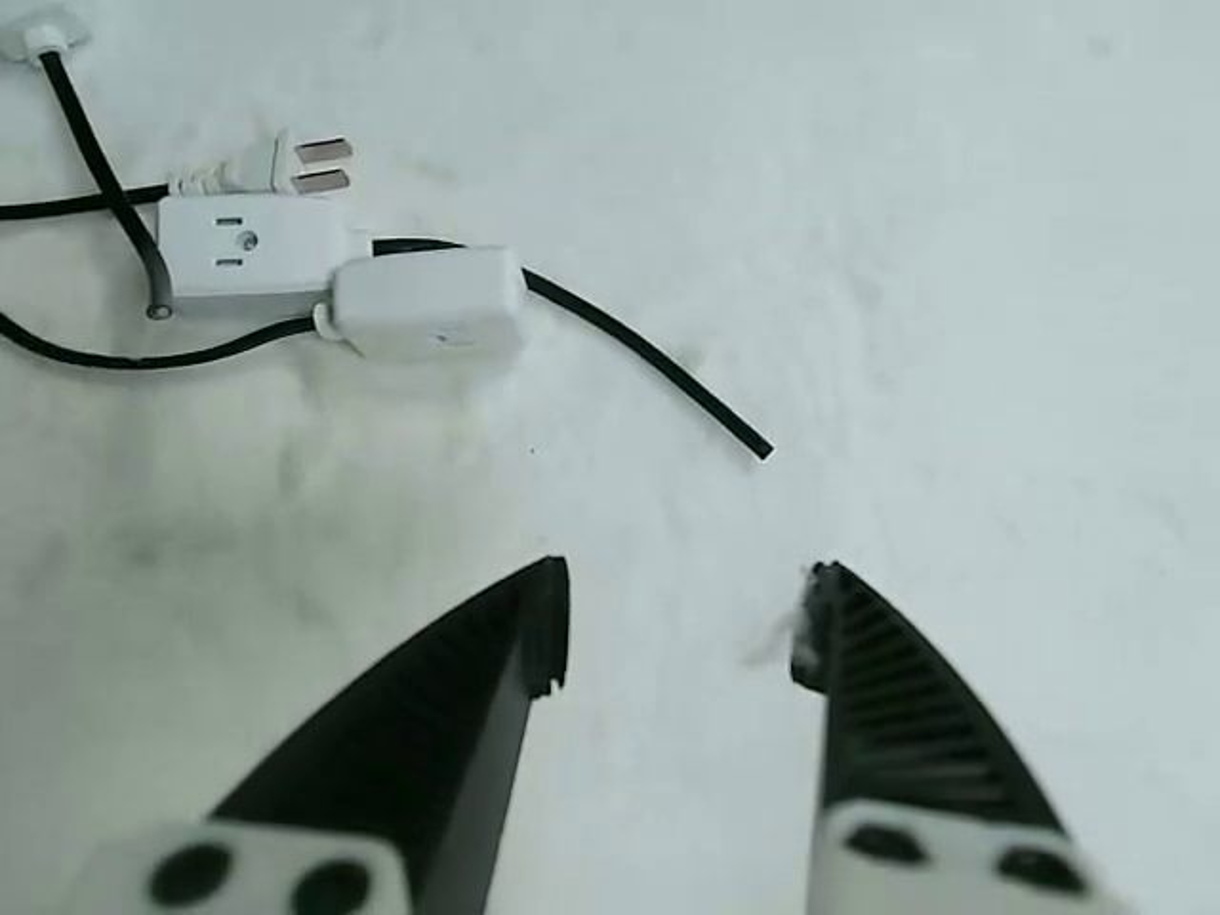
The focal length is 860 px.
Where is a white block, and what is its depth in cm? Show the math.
Position in the image: (429, 307)
Endpoints: (315, 313), (524, 297)
Apparent span = √((524 - 315)² + (313 - 297)²) = 210 px
Physical span ≈ 5.8 cm
Depth = focal length · physical span / apparent span = 860 · 5.8 / 210 = 23.8 cm
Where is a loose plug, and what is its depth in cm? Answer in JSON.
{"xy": [288, 161], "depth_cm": 23.3}
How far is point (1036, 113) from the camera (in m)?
0.264
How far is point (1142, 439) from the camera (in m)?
0.247
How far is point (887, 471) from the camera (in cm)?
24.1
